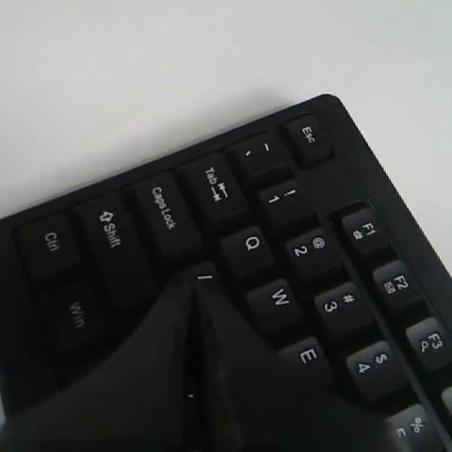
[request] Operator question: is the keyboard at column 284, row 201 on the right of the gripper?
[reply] Yep.
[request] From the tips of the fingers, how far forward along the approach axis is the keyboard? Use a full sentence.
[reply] The approach depth from the fingertips to the keyboard is about 0.043 m.
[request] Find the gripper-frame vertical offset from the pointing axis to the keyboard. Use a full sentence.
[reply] In the wrist view, the vertical jog that puts the tool tip in line with the keyboard is 0.022 m up.
